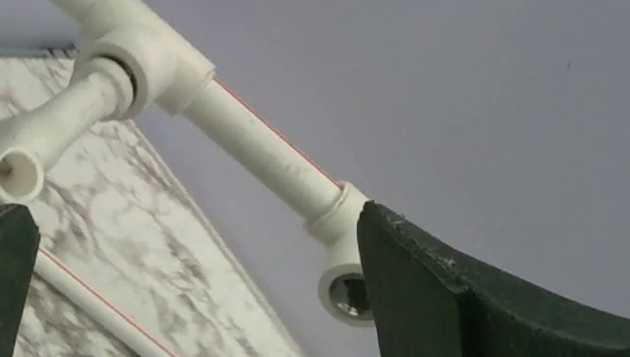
Input: what is distance of point (172,252) to the camera
Use centimeters. A rough figure will do.
Output: 78 cm
Input: How far is point (314,103) to point (422,106)? Use centimeters. A rough figure will do.
Output: 14 cm
Input: distance from camera to point (422,106)? Use centimeters. A rough figure will do.
Output: 72 cm
Input: How far from the camera would you say point (517,206) is? Use centimeters. A rough figure will do.
Output: 69 cm
